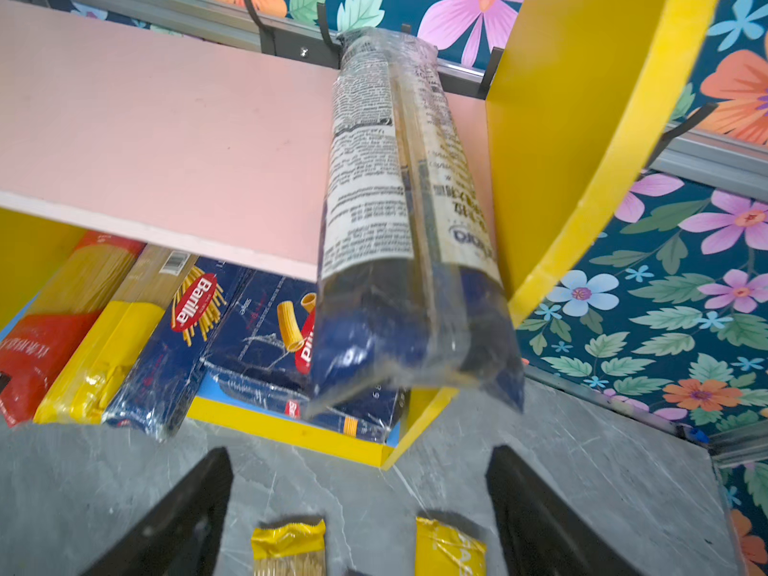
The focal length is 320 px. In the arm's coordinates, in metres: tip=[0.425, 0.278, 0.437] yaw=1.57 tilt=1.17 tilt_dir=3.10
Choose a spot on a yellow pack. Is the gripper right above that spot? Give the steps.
Yellow pack: pixel (448, 553)
Where the gripper would land: (329, 544)
Error right in the image ≈ 0.144 m
Error up in the image ≈ -0.010 m
Image right, in the arm's axes = (cos(yaw), sin(yaw)) = (cos(1.57), sin(1.57)) = (0.001, 1.000)
Image up, in the arm's axes = (-sin(yaw), cos(yaw)) = (-1.000, 0.001)
Move = error right × image right + error up × image up = 0.144 × (0.001, 1.000) + (-0.010) × (-1.000, 0.001) = (0.010, 0.144) m
New position = tip + move = (0.425, 0.278) + (0.010, 0.144) = (0.435, 0.422) m
Distance to move = √(0.010² + 0.144²) = 0.144 m
Lined up (within 0.02 m)? 0.144 ≥ 0.02, so no
